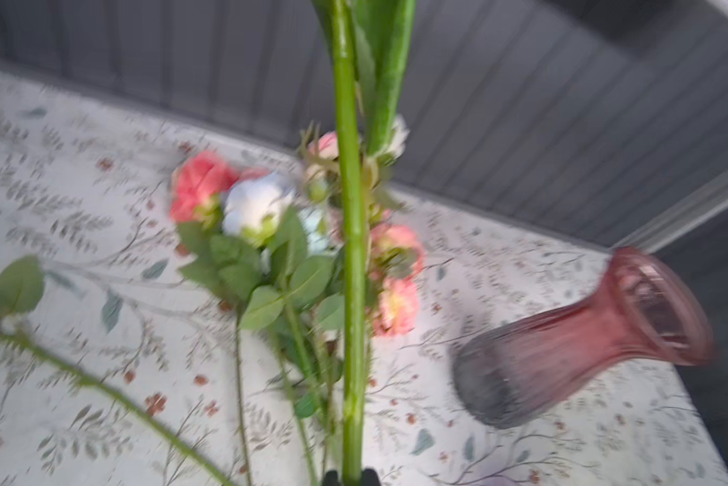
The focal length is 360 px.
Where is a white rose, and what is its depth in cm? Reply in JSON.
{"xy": [260, 198], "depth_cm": 33.7}
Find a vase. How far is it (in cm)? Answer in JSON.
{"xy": [535, 359], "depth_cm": 35.0}
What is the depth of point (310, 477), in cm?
32.5
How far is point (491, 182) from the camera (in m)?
0.640
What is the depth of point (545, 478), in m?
0.426
